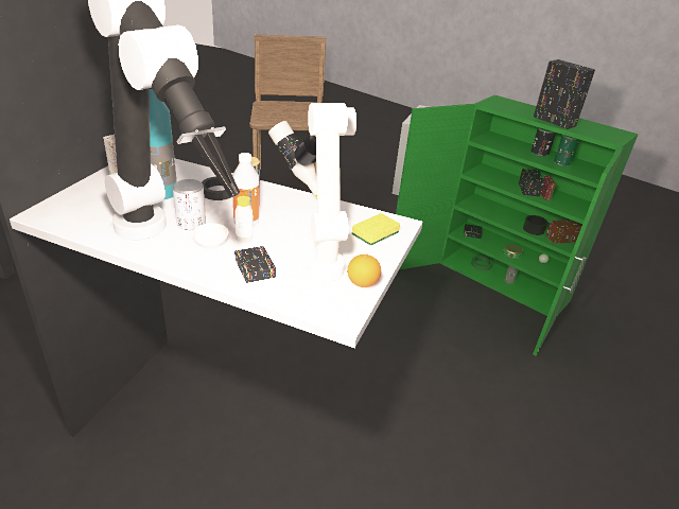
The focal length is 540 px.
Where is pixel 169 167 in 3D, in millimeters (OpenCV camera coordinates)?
(-453, -233, 1421)

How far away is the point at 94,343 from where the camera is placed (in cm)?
176.9

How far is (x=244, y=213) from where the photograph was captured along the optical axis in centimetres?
127.1

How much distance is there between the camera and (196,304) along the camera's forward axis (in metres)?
2.42

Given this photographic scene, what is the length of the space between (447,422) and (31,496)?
4.579 ft

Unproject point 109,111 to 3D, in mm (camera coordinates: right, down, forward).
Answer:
(-673, -419, 1552)

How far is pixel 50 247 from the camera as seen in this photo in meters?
1.48

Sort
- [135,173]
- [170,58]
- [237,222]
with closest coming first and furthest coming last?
[170,58], [135,173], [237,222]

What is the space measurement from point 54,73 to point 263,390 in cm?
128.0

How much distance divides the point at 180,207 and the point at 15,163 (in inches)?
17.00

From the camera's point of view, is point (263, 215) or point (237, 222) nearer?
point (237, 222)

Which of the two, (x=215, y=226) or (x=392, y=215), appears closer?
(x=215, y=226)

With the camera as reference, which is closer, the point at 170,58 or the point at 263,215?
the point at 170,58

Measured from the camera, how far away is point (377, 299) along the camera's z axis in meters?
1.17

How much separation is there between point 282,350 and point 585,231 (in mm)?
1221

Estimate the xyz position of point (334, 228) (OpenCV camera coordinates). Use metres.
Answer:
(-0.010, -0.055, 1.146)

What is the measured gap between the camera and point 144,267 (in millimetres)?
1211

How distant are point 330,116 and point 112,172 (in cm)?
62.4

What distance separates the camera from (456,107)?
7.700 feet

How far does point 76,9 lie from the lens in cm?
134.8

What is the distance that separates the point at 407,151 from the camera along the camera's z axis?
2379 millimetres

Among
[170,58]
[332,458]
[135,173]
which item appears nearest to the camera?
[170,58]

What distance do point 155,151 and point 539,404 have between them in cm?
165.2
